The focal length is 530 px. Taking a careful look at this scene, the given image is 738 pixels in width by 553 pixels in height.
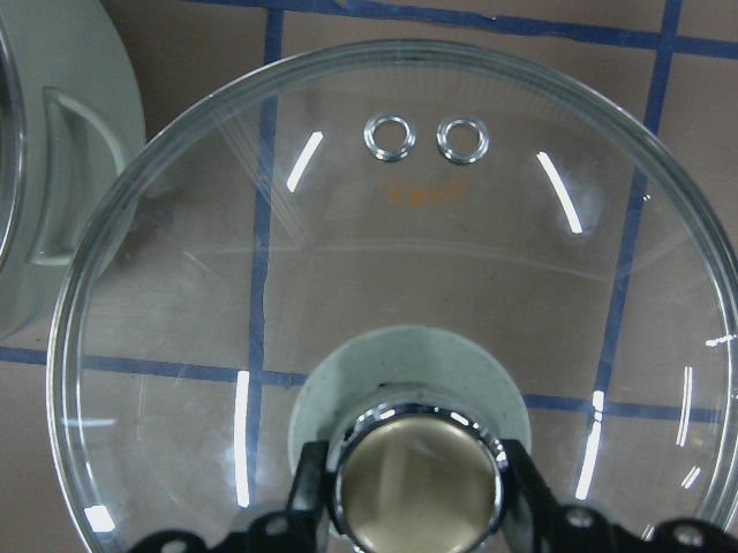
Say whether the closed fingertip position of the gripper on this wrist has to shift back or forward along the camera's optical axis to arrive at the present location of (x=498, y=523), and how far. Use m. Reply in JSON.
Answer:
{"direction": "back", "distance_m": 0.027}

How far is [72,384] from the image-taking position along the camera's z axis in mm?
184

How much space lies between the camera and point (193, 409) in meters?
0.357

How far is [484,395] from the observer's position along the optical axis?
0.517 ft

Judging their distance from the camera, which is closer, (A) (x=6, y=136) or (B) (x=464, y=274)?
(A) (x=6, y=136)

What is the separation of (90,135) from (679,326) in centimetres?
36.3

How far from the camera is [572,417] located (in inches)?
14.98

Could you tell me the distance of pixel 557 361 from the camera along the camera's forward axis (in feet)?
1.231

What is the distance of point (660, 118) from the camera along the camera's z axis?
33.0 centimetres

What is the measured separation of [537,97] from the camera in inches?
7.60

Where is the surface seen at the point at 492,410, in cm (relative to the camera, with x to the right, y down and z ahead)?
(3.4, 4.1, 15.7)

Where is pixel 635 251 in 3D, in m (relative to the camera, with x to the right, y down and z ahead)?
(0.162, -0.013, 0.332)

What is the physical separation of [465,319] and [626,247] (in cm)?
11.0

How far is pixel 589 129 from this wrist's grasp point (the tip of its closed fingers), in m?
0.136

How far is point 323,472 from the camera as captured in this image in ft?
0.464

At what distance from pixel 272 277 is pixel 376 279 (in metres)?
0.071

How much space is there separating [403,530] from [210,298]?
26.0 centimetres

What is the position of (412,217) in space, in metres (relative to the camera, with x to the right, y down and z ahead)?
(0.023, -0.035, 0.336)

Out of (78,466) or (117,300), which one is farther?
(117,300)

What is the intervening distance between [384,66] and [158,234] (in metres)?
0.202

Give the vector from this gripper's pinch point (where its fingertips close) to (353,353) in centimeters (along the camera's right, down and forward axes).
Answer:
(-1.8, -3.6, 0.1)

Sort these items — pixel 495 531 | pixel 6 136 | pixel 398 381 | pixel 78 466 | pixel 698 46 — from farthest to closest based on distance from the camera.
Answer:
pixel 698 46 → pixel 6 136 → pixel 78 466 → pixel 398 381 → pixel 495 531

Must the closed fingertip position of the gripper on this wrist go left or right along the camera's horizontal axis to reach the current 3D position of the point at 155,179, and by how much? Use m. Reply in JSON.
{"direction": "left", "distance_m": 0.091}

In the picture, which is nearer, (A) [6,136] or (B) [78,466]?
(B) [78,466]

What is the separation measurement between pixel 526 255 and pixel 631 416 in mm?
143

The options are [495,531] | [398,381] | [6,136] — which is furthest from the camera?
[6,136]

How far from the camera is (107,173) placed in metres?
0.268
